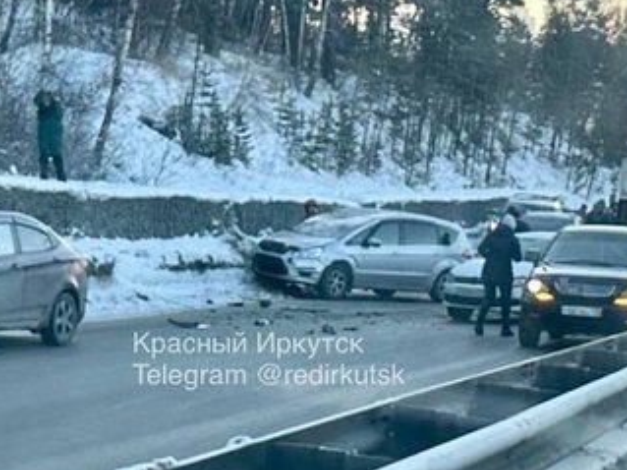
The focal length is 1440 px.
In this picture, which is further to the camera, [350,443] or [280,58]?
[280,58]

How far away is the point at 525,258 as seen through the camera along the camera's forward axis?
1151 inches

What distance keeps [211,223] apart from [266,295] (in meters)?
2.01

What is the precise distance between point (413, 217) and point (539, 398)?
1812 cm

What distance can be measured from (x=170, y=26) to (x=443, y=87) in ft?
49.5

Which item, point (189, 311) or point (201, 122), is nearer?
point (189, 311)

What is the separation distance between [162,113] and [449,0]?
60.6ft

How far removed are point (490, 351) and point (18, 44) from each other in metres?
22.1

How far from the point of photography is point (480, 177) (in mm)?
60195

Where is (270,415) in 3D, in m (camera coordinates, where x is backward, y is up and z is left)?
(-12.32, -1.52, 0.36)

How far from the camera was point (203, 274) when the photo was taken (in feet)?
81.6

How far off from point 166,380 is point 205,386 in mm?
413

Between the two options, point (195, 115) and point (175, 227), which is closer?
point (175, 227)

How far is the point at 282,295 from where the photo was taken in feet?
83.7

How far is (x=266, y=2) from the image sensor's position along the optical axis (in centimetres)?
5735

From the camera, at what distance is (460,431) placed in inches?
279

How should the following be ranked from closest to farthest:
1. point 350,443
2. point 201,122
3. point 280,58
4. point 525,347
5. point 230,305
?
point 350,443, point 525,347, point 230,305, point 201,122, point 280,58

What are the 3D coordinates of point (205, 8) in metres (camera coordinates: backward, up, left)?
(-46.18, 7.22, 3.45)

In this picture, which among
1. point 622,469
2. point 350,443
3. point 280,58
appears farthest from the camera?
point 280,58

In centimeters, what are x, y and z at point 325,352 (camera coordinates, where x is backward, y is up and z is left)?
(-1739, -141, -15)

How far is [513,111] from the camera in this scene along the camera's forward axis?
6501 cm

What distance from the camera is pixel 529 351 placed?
18723mm

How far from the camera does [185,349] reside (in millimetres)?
17123
